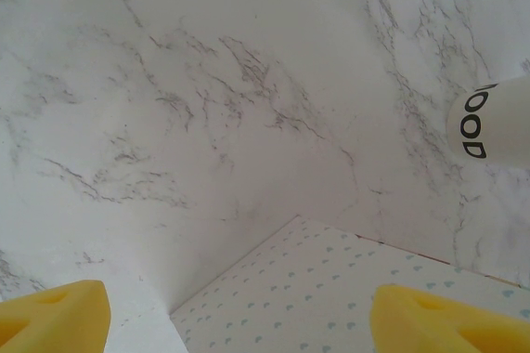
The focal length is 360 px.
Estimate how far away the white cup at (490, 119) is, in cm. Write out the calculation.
Actual size: about 6.2 cm
Edges: (490, 84), (490, 163)
Apparent size = 163 - 84 = 79 px
Depth = focal length * actual size / apparent size = 360 * 6.2 / 79 = 28.3 cm
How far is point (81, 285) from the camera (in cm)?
8.6
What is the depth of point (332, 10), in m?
0.254
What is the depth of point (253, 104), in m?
0.236
